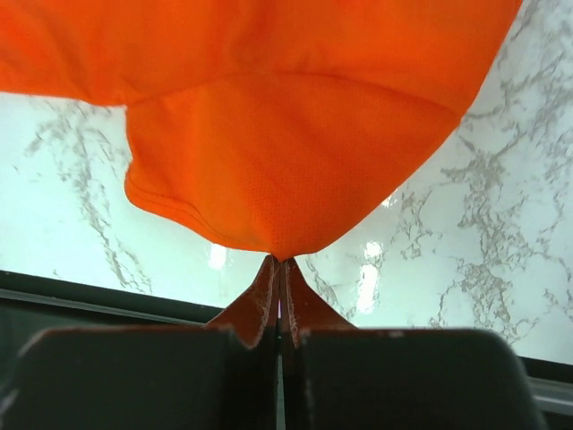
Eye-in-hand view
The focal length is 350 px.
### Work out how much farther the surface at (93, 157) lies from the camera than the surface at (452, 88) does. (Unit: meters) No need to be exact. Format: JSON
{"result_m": 0.05}

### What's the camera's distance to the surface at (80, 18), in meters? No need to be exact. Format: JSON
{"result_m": 0.20}

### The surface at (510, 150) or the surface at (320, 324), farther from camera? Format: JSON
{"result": "surface at (510, 150)"}

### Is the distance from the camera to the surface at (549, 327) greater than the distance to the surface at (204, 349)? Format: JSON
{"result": true}

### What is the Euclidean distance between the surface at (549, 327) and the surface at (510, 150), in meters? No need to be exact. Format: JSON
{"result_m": 0.12}

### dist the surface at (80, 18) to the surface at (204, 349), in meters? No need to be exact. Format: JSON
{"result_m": 0.24}

